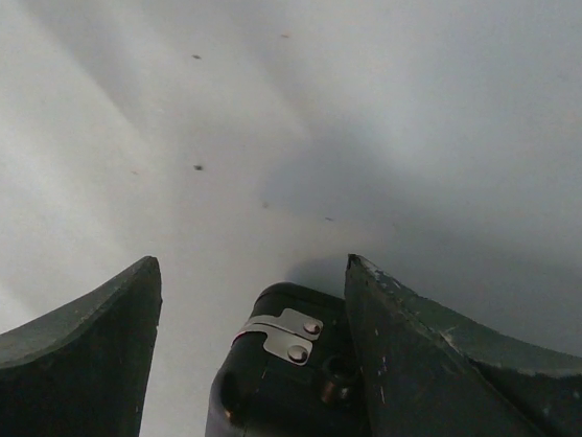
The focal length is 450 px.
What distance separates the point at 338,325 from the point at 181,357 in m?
0.104

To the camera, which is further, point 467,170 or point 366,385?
point 467,170

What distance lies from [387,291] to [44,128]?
153 millimetres

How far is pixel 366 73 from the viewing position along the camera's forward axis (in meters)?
0.137

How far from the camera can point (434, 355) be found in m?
0.077

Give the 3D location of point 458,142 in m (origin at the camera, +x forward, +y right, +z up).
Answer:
(0.140, 0.050, 0.023)

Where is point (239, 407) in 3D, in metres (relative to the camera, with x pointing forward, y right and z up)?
(0.127, -0.015, -0.053)

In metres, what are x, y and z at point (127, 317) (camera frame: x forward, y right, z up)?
(0.102, -0.038, -0.023)

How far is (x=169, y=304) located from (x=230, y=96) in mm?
106

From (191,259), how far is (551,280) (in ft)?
0.436

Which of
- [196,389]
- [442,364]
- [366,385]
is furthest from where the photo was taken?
[196,389]

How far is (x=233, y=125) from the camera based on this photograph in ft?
0.512

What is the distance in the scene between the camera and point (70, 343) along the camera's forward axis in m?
0.073

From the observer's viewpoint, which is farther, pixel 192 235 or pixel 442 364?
pixel 192 235

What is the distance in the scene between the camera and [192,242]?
0.610ft

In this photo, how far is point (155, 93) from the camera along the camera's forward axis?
158 millimetres

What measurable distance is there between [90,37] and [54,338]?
0.120m

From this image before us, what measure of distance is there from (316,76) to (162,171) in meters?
0.071

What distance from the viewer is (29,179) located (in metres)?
0.194

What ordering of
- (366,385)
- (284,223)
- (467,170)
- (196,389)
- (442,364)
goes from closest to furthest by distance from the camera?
(442,364) < (366,385) < (467,170) < (284,223) < (196,389)

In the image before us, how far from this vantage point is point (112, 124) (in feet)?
0.553

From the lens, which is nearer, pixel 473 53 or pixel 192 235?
pixel 473 53

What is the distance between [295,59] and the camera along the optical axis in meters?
0.140
